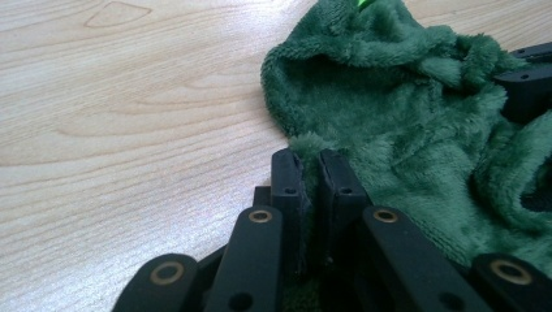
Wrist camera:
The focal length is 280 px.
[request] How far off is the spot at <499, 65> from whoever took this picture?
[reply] about 11.7 cm
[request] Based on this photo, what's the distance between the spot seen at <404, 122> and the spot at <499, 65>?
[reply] about 4.8 cm
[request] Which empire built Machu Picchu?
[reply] The Inca Empire built Machu Picchu.
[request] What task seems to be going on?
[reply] A robot gripper seems to be grasping or handling a piece of soft fabric.
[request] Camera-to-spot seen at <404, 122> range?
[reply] about 11.4 cm
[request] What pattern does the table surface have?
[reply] It has a light wood-grain pattern.
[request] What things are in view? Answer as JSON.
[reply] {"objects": ["green fuzzy fabric", "black gripper", "light wooden surface"]}
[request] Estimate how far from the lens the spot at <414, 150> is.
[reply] about 10.1 cm
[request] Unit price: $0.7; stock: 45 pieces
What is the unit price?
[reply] The unit price is $0.7.
